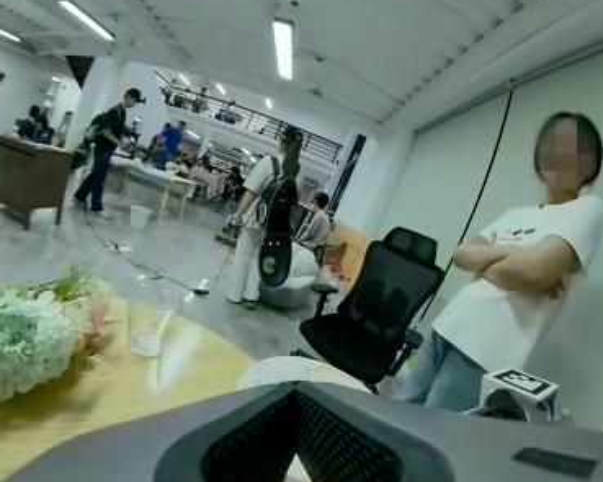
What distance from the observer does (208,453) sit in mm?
51

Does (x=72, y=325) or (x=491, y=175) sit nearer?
(x=72, y=325)

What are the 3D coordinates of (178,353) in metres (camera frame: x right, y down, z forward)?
(-0.205, 0.187, 0.360)

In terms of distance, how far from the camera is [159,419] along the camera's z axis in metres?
0.064

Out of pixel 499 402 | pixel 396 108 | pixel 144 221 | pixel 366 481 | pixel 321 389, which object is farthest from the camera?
pixel 396 108

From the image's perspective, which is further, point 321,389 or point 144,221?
point 144,221

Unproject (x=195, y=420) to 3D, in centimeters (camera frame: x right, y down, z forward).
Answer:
(-3.5, 5.9, 6.6)

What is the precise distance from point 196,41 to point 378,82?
264.2 cm

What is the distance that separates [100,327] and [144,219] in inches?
118.55

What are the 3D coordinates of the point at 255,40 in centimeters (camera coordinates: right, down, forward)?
(-56.0, -260.6, 271.3)

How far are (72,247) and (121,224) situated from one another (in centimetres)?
98.4

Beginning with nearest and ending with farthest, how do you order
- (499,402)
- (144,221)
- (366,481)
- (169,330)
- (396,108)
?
(366,481)
(499,402)
(169,330)
(144,221)
(396,108)

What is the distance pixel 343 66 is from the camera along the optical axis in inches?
110.51

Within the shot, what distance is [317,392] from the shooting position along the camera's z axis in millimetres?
90

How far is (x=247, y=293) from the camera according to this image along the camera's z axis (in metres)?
2.045

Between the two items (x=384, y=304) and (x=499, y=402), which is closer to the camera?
(x=499, y=402)

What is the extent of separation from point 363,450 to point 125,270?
2218 millimetres

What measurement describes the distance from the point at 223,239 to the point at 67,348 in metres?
3.428

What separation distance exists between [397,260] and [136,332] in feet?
4.904

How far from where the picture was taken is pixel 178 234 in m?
3.064

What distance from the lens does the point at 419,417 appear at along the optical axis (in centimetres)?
6.8

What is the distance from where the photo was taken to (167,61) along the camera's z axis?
343.3 centimetres

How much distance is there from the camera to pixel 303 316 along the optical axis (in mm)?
2270
